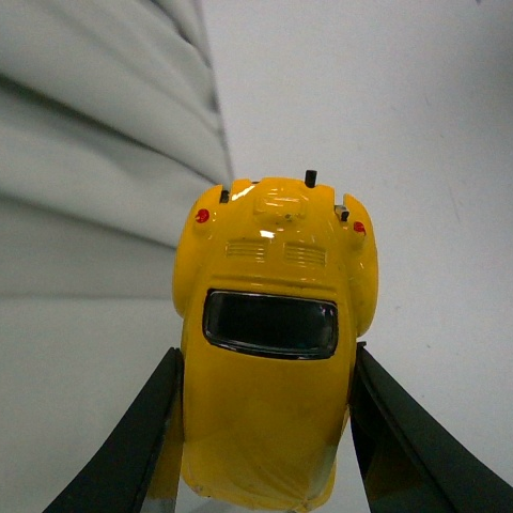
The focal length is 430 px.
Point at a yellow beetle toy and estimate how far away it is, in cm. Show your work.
Position in the image: (267, 354)
Opposite edges: (182, 341), (355, 341)
Span in pixels = 355 − 182 = 173 px
True span ≈ 3.5 cm
Distance = focal length × true span / span in pixels = 430 × 3.5 / 173 = 8.7 cm
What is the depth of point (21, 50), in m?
0.198
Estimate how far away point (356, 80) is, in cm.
33.3
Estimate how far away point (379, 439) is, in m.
0.076
